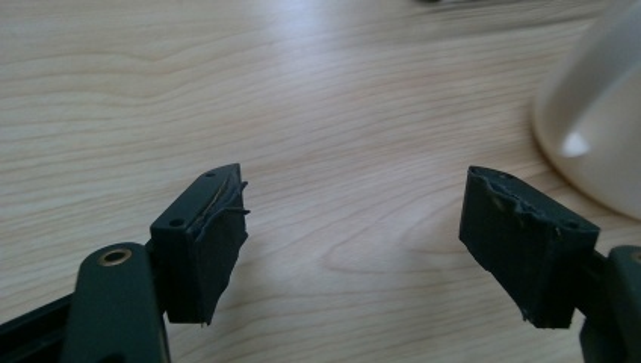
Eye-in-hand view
Q1. Please tell me whether the spot at (272, 291) or the spot at (324, 152) is farther from the camera.
A1. the spot at (324, 152)

Q2. Tell me the distance between the spot at (425, 127) and the spot at (324, 152).
A2. 0.049 m

Q3. the depth at the spot at (572, 156)?
A3. 0.129 m

Q4. Can you tell how far the spot at (425, 127) is from the camera?
A4. 0.149 m

Q5. Please verify whether the lens is less than 0.073 m from the spot at (218, 97).
A5. no

Q6. how far away is the spot at (287, 65) from the camera in this shot
A6. 0.166 m

